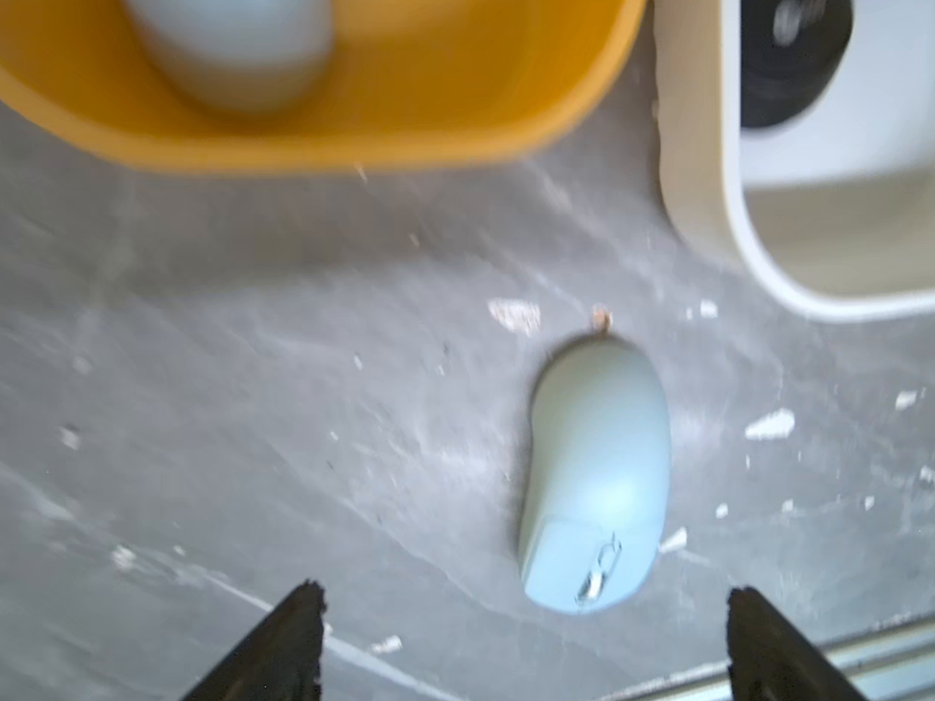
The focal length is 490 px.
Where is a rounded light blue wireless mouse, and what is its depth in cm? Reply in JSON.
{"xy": [598, 476], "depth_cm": 18.3}
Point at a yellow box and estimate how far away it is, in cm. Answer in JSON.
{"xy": [486, 5], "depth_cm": 17.5}
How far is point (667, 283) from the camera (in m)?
0.212
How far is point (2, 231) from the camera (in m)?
0.163
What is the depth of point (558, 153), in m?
0.192
